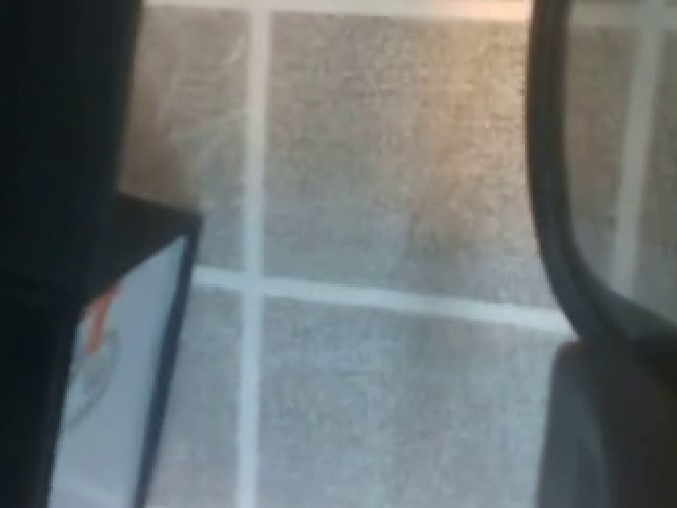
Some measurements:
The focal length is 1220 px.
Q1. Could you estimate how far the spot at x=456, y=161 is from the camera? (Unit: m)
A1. Roughly 0.160m.

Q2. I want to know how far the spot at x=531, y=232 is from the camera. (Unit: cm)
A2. That's 16.0cm.

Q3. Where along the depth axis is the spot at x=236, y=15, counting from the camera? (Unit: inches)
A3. About 6.4in from the camera.

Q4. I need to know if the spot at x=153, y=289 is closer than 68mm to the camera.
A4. No

